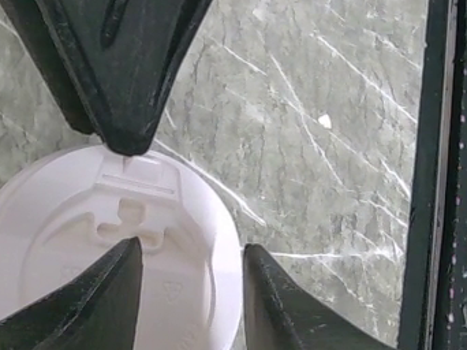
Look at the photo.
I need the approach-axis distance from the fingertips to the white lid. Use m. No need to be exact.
Roughly 0.02 m.
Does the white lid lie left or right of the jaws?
Easy: left.
